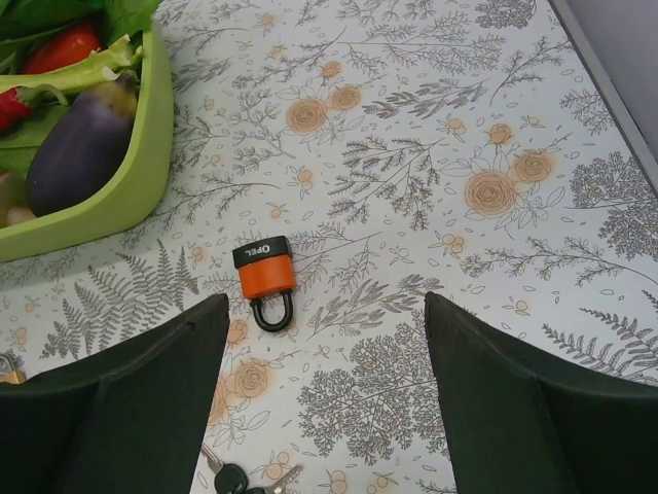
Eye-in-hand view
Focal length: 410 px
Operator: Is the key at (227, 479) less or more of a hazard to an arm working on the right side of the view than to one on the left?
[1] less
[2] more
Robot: [1]
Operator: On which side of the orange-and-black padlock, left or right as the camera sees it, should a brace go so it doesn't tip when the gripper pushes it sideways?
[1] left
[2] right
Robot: [1]
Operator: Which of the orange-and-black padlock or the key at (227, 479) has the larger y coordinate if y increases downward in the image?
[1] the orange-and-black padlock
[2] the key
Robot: [2]
